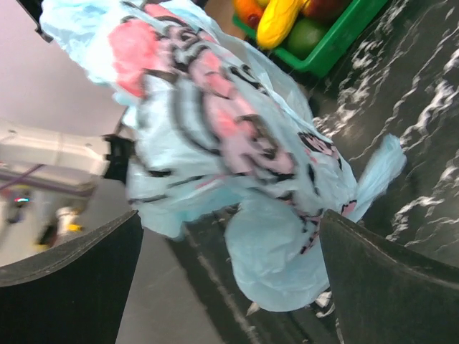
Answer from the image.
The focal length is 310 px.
Swinging the camera to the right, is the green tray @ [338, 46] lost from view later or earlier than the middle of the current shot? Later.
Using clock directions with 12 straight ahead, is the green tray @ [338, 46] nearer 9 o'clock or 3 o'clock for someone in front of the camera facing it? 9 o'clock.
